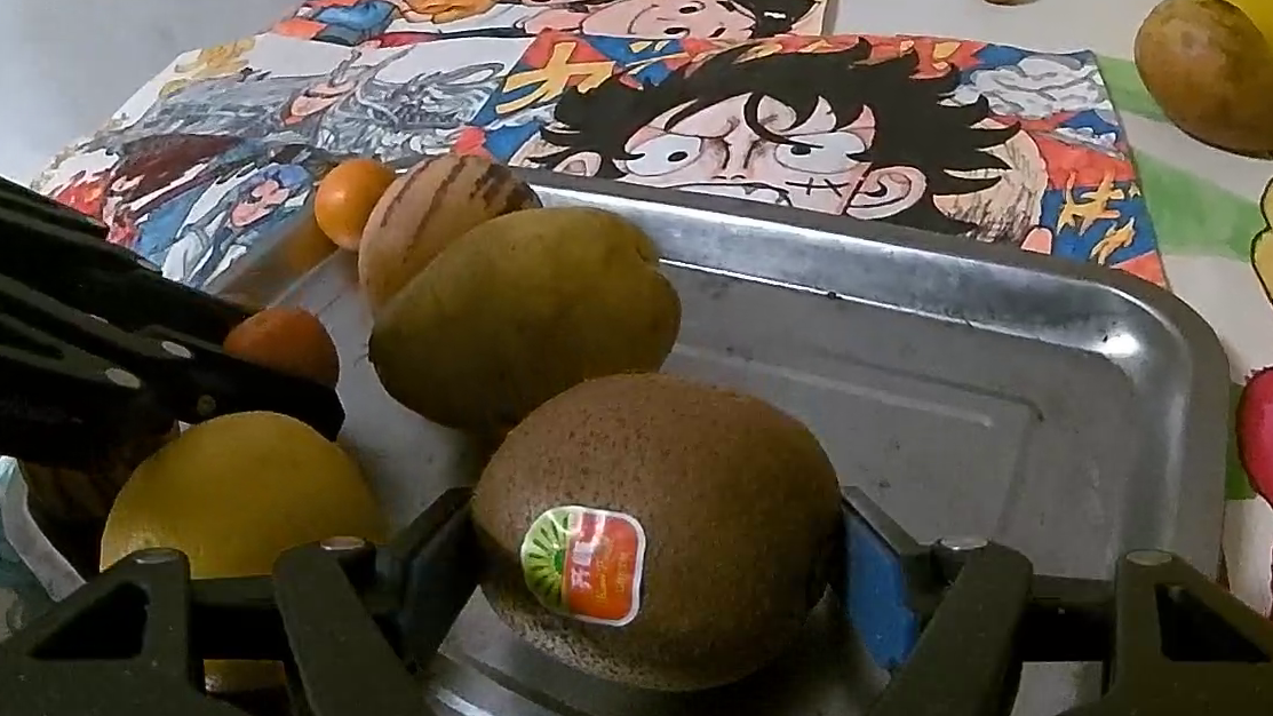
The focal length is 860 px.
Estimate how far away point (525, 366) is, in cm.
18.0
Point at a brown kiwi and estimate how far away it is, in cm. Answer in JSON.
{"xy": [657, 531], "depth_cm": 11.7}
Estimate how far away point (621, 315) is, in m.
0.186
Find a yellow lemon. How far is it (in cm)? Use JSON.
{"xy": [245, 496], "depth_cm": 14.0}
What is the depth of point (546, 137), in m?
0.347
